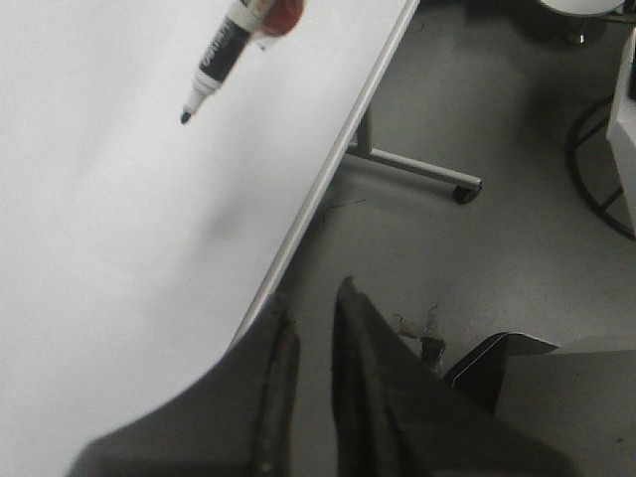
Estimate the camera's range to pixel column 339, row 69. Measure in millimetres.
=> 514 millimetres
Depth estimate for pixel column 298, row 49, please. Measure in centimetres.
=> 47.1 centimetres
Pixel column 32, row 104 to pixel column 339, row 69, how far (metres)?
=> 0.299 metres
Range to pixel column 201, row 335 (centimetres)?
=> 40.3 centimetres
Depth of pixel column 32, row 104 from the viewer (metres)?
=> 0.312 metres
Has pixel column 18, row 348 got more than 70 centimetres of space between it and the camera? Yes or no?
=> No
